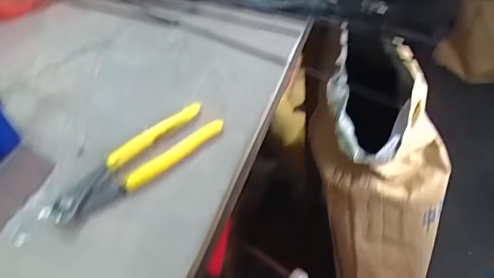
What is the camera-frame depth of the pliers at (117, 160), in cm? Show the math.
Opposite edges: (54, 223), (221, 119)
Actual span across the view ~ 17.8 cm
Span in the image = sqrt((221 - 54)**2 + (223 - 119)**2) = 197 px
Focal length ~ 420 px
Depth = focal length * actual span / span in the image = 420 * 17.8 / 197 = 37.9 cm
